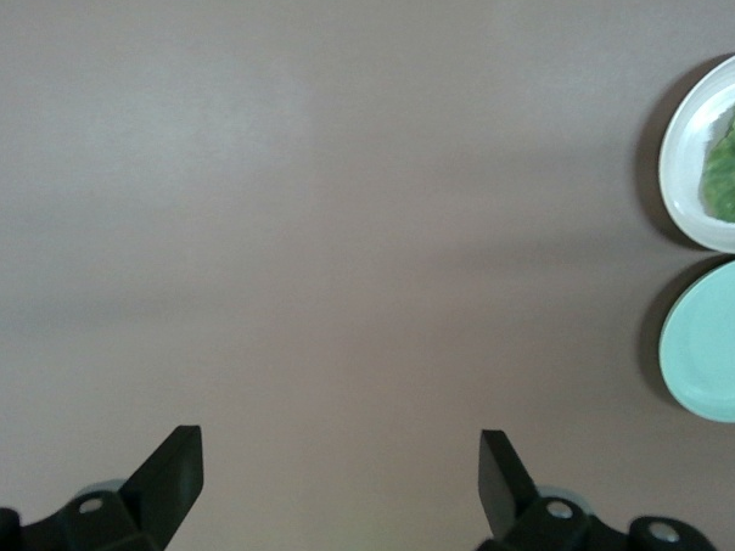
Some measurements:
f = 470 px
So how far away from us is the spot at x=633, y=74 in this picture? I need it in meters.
0.457m
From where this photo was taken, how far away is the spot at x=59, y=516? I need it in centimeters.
10.3cm
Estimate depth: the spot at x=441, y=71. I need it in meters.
0.458m
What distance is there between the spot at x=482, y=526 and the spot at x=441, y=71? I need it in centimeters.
55.1cm
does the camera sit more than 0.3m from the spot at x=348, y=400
yes
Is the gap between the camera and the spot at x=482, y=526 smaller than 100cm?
yes
